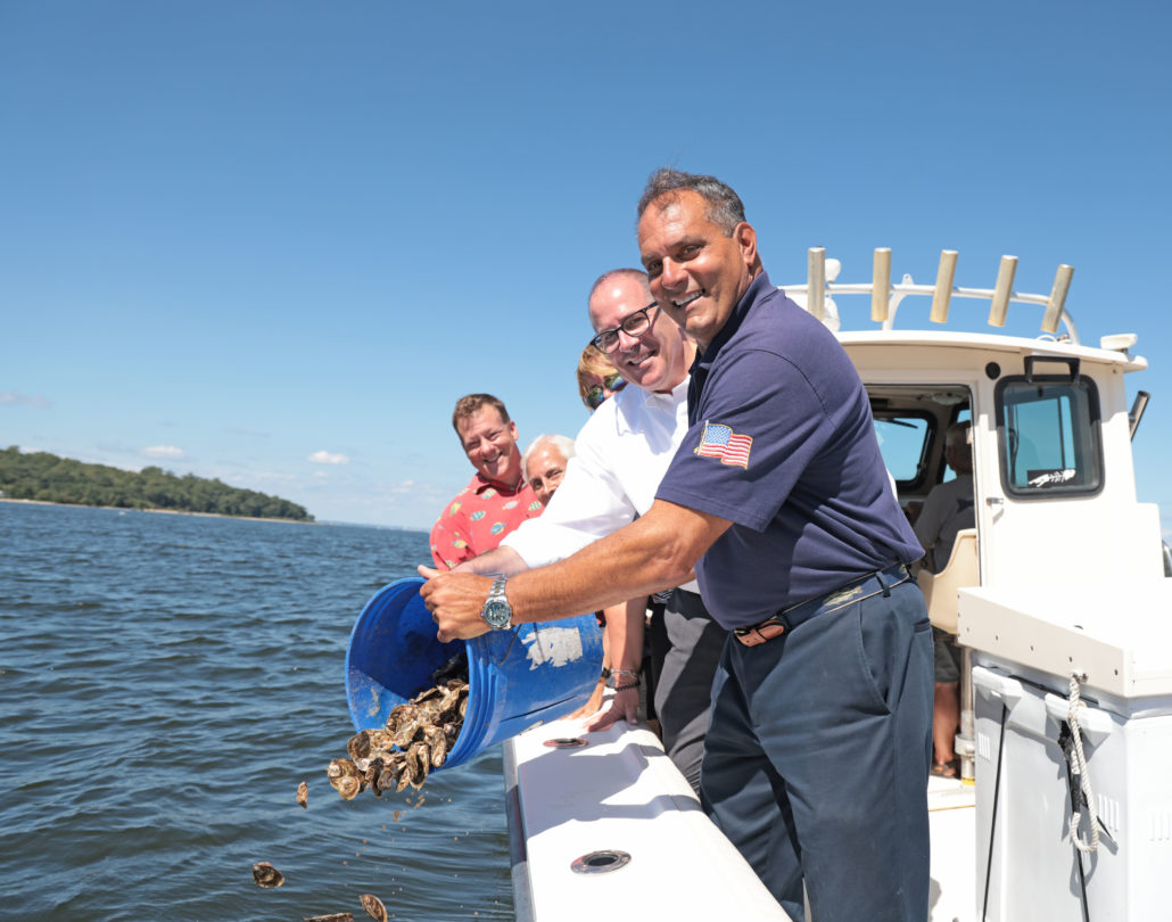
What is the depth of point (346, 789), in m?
2.326
